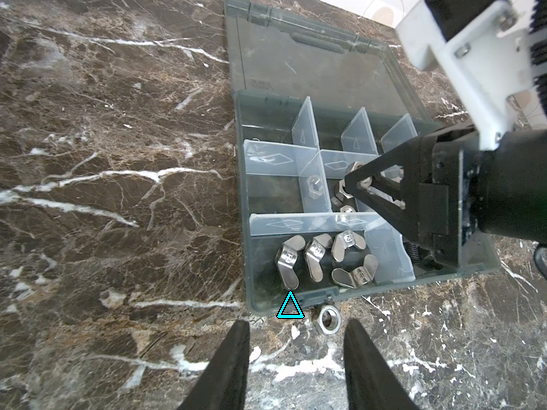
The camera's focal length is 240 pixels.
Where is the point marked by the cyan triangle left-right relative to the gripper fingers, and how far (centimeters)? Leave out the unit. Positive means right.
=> -0.3
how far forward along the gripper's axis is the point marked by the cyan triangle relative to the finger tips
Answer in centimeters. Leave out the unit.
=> 6.6
